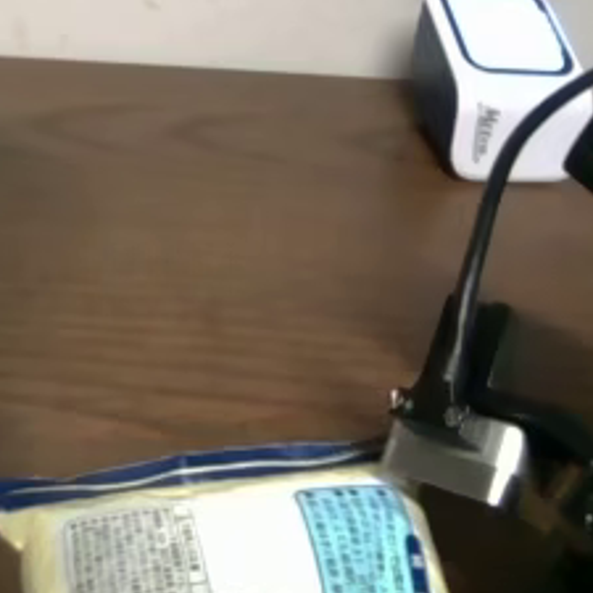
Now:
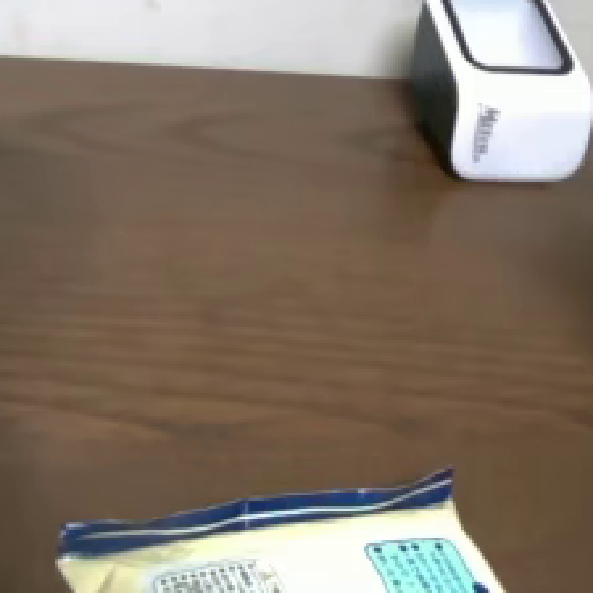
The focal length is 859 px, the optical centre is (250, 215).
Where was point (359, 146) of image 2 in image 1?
[360, 147]
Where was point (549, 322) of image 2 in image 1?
[547, 323]
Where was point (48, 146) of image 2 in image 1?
[48, 146]
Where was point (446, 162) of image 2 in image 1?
[446, 162]
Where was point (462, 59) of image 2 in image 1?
[462, 60]
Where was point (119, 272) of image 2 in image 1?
[119, 273]
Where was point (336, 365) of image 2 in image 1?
[334, 365]
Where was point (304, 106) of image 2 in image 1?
[304, 106]
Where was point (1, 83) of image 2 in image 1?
[1, 83]
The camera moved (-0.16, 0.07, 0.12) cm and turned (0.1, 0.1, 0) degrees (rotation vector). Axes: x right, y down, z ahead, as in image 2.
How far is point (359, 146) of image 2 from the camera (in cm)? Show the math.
Same point in image 1: (360, 147)
Lens distortion: small
Corrected for the turn = (360, 147) rotated by (-0.1, -0.1, 0) degrees = (358, 149)
Parallax in y = 149 − 146 = 3 px, too small to triangulate
Estimated depth ≈ 52.8 cm
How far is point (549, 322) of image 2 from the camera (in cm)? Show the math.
Same point in image 1: (547, 323)
Lens distortion: small
Corrected for the turn = (547, 323) rotated by (-0.1, -0.1, 0) degrees = (545, 324)
Parallax in x = 545 − 549 = -4 px, too small to triangulate
Estimated depth ≈ 40.5 cm
